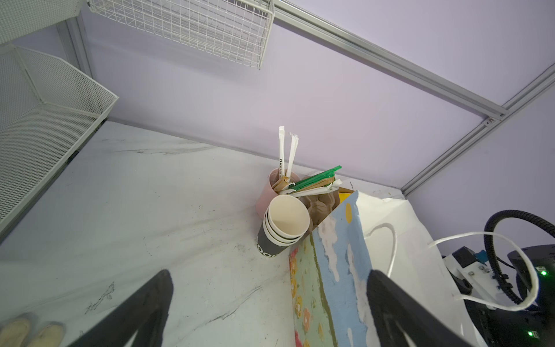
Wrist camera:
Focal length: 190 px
What distance separates the point at (226, 192) from the camera (centimeters)? No need to be exact. Answer in a sentence.
=> The estimated depth of the point at (226, 192) from the camera is 55 cm.
I want to know how far the point at (466, 156) is from the camera. Give it in centimeters. No need to be exact. Answer in a sentence.
=> The distance between the lens and the point at (466, 156) is 71 cm.
How far does the point at (502, 91) lie from the point of view of this shot (centimeters)? No need to be exact. Answer in a sentence.
=> The distance between the lens and the point at (502, 91) is 59 cm.
Which of these is closer to the viewer: the point at (261, 141) or the point at (90, 215)? Answer in a sentence.
=> Of the point at (261, 141) and the point at (90, 215), the shallower in depth is the point at (90, 215).
please estimate depth for the point at (257, 109)
Give it in centimeters. No need to be exact. Answer in a sentence.
=> The point at (257, 109) is at a depth of 60 cm.
Need depth of the point at (304, 263) from the camera. Give it in centimeters. No need to be exact. Answer in a sentence.
=> Seen from the camera, the point at (304, 263) lies at a depth of 41 cm.
Find the real distance, not the image one, between the point at (90, 215) and the point at (304, 263). Give it in centimeters. No need to be exact. Answer in a sentence.
=> The real-world distance between the point at (90, 215) and the point at (304, 263) is approximately 45 cm.
